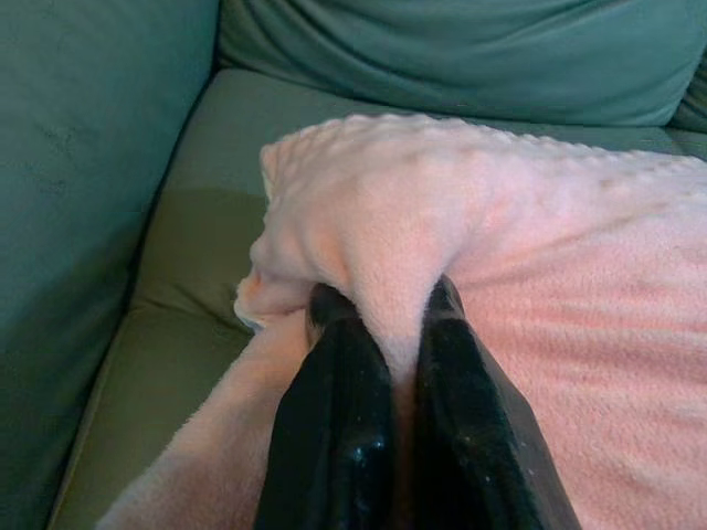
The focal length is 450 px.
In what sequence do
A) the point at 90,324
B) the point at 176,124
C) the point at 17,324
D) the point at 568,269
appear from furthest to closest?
the point at 176,124 → the point at 90,324 → the point at 17,324 → the point at 568,269

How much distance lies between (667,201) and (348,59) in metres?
0.356

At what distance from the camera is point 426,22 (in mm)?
404

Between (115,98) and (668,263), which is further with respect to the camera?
(115,98)

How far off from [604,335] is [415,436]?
0.057 m

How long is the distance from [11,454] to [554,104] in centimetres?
52.0

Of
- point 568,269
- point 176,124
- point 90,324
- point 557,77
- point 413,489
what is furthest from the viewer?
point 557,77

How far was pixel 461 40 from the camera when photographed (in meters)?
0.415

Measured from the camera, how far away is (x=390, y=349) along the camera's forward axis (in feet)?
0.229

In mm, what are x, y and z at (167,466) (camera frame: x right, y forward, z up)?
(-33, 77, -35)

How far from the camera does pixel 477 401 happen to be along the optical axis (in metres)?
0.061

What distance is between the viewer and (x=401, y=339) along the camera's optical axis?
0.071 m

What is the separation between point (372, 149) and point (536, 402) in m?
0.069

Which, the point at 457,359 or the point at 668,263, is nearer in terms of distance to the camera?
the point at 457,359

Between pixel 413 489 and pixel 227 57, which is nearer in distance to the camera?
pixel 413 489

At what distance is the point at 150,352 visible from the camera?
28.8cm

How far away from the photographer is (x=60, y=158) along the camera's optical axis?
247mm

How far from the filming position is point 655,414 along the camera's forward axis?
8.6cm

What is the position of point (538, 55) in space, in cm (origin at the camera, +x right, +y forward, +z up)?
(17.6, 43.4, 20.5)

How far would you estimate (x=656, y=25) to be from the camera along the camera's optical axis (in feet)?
1.471

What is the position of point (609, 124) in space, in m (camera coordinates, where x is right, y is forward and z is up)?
(0.284, 0.503, 0.160)

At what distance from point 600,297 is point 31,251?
0.254 meters

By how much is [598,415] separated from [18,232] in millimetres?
259
